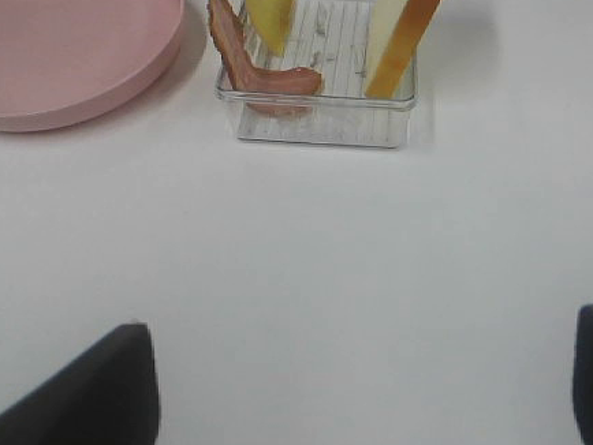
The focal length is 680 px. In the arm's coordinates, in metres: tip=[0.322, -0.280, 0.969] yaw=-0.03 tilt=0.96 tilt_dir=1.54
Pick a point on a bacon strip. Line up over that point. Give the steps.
Bacon strip: at (226, 30)
Going straight down, the gripper lands: below the picture
Error right in the picture ~ -0.079 m
Error up in the picture ~ 0.298 m
Picture right, in the arm's axes = (cos(yaw), sin(yaw)) = (cos(-0.03), sin(-0.03)) = (1.000, -0.030)
Picture up, in the arm's axes = (-sin(yaw), cos(yaw)) = (0.030, 1.000)
Move = error right * picture right + error up * picture up = -0.079 * (1.000, -0.030) + 0.298 * (0.030, 1.000) = (-0.070, 0.300) m
Target = tip + move = (0.322, -0.280) + (-0.070, 0.300) = (0.252, 0.020) m
Distance to move = sqrt((-0.070)**2 + 0.300**2) = 0.308 m
Lined up before the move (within 0.02 m)? 0.308 >= 0.02, so no
